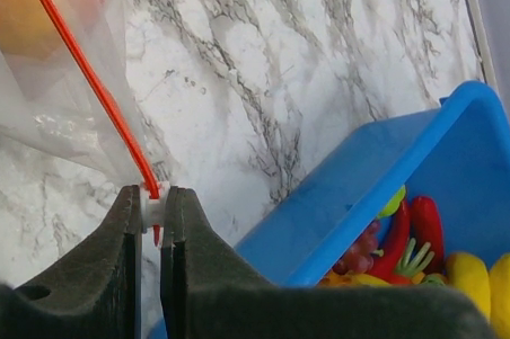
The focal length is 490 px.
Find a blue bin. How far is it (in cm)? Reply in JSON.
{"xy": [307, 232], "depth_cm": 37.5}
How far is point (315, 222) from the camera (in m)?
0.38
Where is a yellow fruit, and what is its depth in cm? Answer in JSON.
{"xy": [466, 271], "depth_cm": 49.1}
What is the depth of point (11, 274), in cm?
34.4
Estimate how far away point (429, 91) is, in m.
0.59
